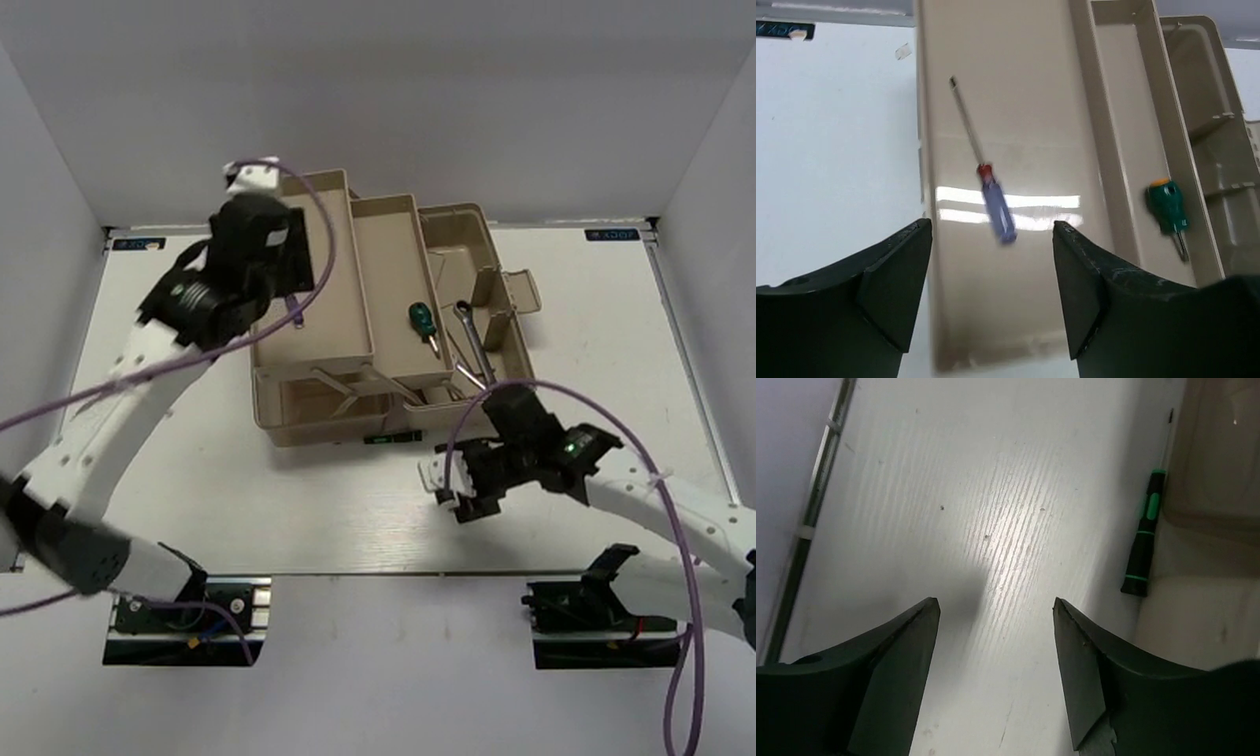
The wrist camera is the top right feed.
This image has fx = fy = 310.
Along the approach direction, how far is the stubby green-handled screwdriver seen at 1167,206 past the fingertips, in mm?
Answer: About 120 millimetres along the axis.
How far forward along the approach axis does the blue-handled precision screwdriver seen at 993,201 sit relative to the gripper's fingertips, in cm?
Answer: Roughly 8.1 centimetres.
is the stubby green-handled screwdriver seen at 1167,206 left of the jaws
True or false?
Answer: false
